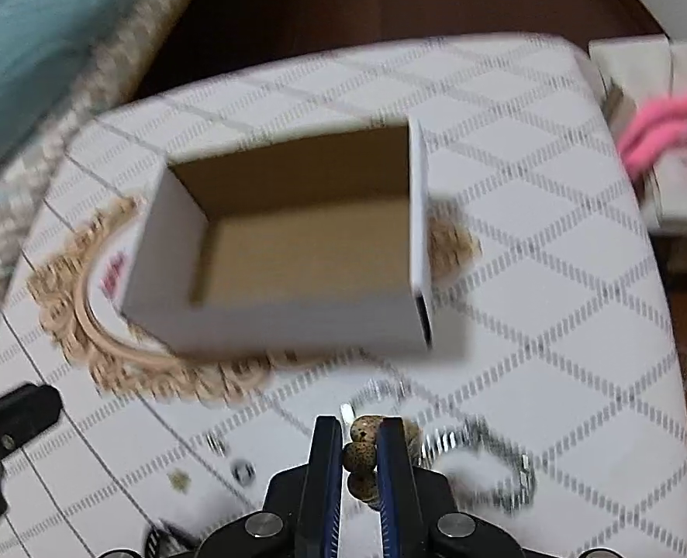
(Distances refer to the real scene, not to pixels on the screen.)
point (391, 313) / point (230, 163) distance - 15.8 centimeters.
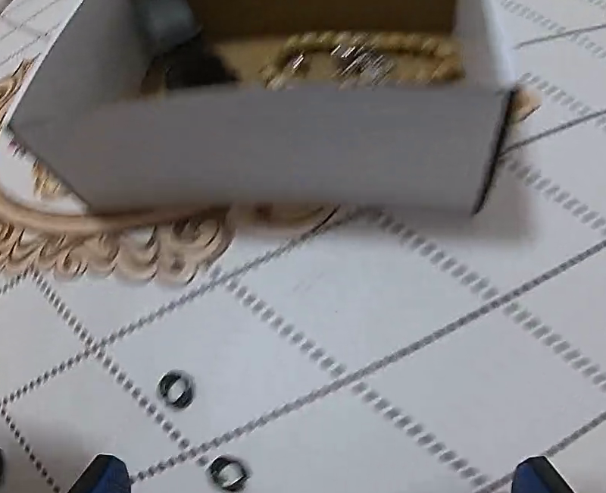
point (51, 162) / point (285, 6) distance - 13.9 centimeters.
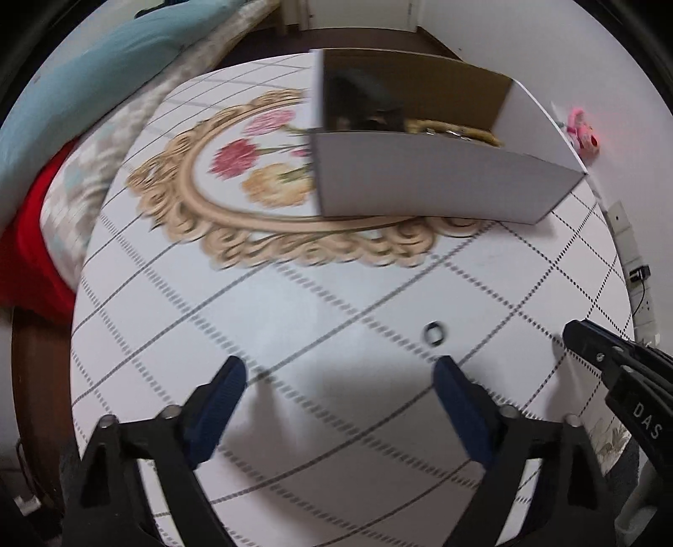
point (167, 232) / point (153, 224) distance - 2.2 centimeters.
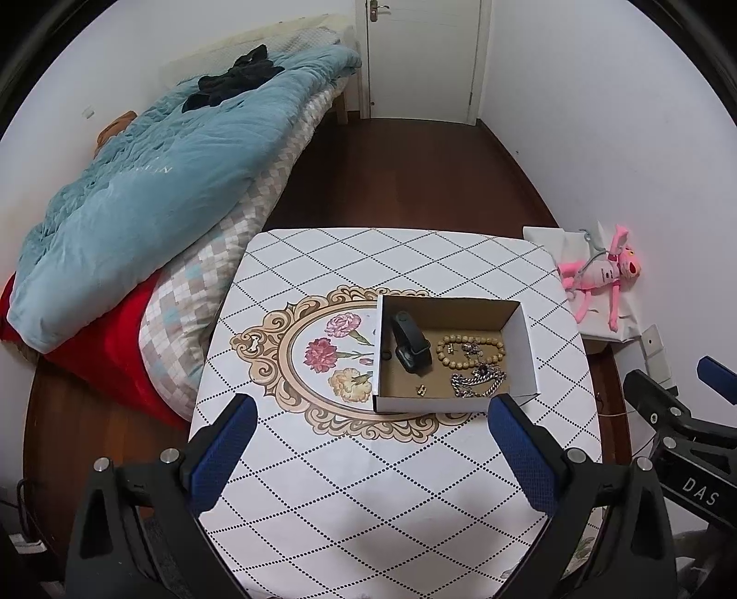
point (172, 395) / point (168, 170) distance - 39.1 centimeters.
